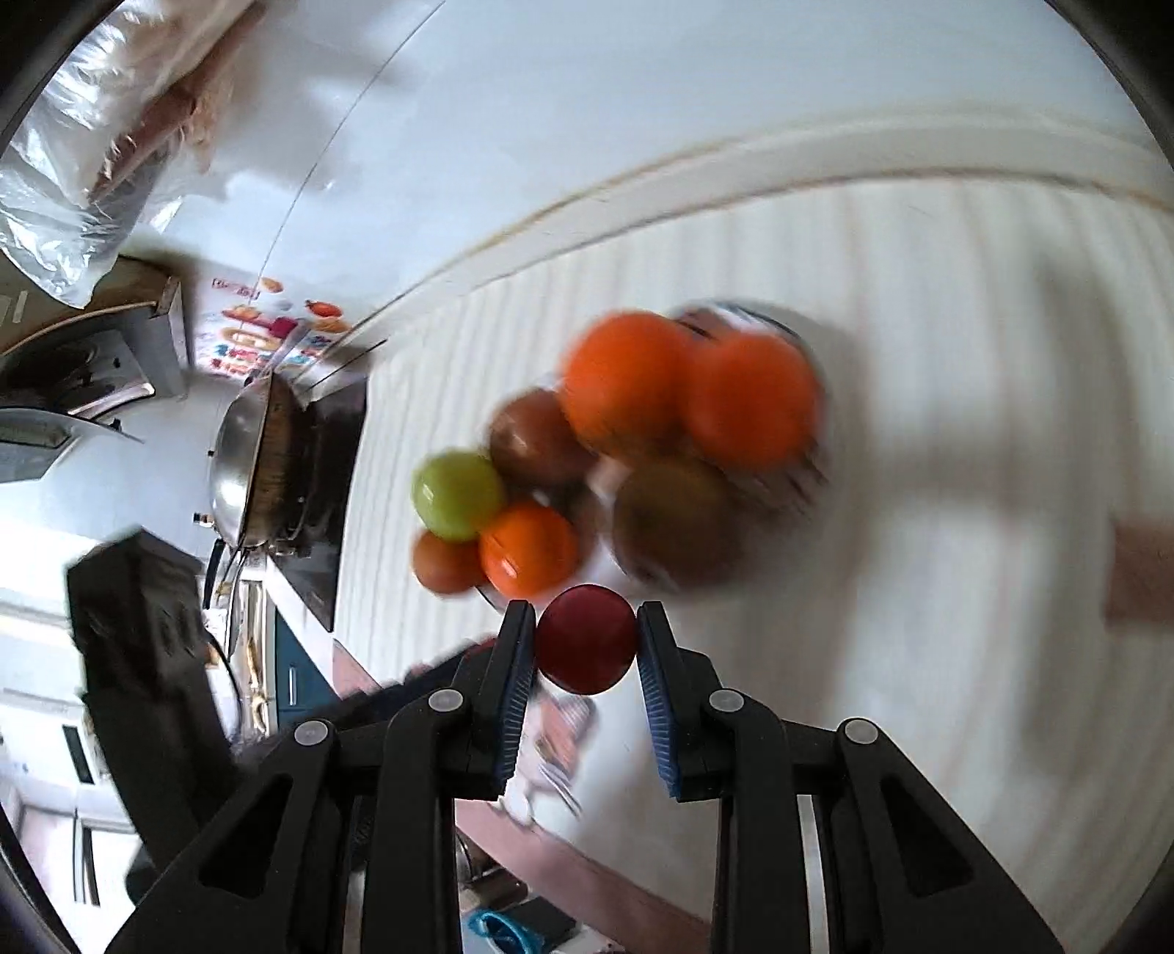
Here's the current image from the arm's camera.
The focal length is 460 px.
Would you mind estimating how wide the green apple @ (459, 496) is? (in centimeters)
roughly 5.3 cm
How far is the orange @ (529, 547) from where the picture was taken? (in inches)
roughly 10.4 in
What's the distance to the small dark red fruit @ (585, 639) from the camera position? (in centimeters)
roughly 11.2 cm
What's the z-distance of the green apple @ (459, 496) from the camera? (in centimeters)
roughly 25.3 cm
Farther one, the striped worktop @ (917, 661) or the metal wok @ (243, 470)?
the metal wok
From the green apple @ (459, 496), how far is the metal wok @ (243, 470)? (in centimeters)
roughly 53.3 cm
